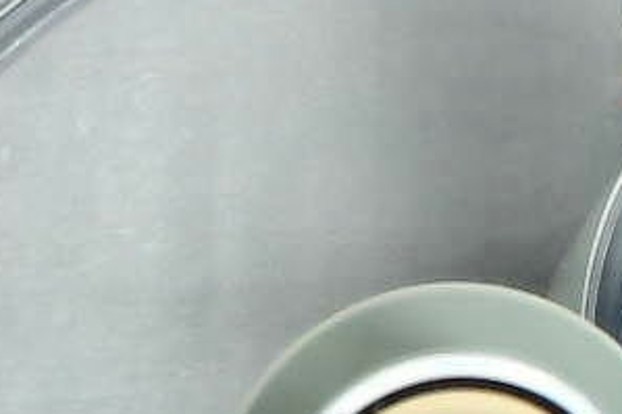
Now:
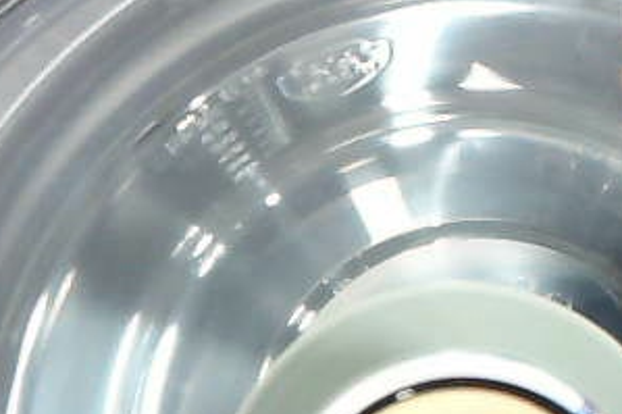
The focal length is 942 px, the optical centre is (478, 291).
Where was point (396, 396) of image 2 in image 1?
moved
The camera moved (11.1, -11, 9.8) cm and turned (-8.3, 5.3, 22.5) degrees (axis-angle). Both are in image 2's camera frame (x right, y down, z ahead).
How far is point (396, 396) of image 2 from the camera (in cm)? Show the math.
Same point in image 1: it moved, so can't triangulate
Depth by eye ≈ 11.2 cm
